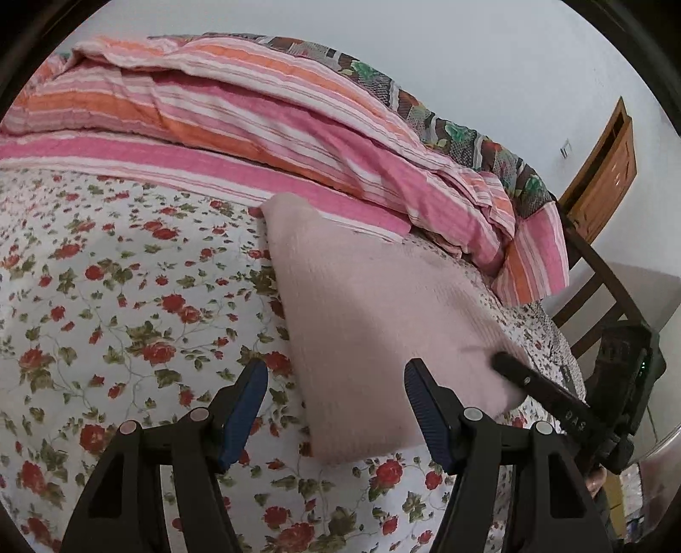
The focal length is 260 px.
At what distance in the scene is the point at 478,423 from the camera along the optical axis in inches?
2.68

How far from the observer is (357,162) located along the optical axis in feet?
1.259

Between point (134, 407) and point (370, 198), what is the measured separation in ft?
1.472

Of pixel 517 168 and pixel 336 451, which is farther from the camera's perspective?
pixel 517 168

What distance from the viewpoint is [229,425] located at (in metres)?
0.070

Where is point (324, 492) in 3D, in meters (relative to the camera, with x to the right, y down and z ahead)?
(-0.007, 0.117, 0.123)

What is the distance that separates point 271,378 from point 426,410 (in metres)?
0.110

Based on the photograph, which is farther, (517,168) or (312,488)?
(517,168)

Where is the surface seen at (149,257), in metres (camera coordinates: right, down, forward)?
(-0.163, -0.033, 0.183)

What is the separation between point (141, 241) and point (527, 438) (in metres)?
0.291

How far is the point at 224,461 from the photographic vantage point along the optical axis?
60 millimetres

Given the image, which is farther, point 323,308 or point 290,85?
point 290,85

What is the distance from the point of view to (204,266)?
210 millimetres

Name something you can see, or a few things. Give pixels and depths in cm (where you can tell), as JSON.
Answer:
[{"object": "pink knit garment", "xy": [374, 306]}, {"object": "floral bedsheet", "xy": [127, 298], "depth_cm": 14.6}]

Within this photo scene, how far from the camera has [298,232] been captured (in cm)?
26.0

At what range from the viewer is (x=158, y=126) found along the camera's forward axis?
26.1 centimetres

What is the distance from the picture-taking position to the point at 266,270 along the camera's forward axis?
250mm

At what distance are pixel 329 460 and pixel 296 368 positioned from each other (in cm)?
6.6
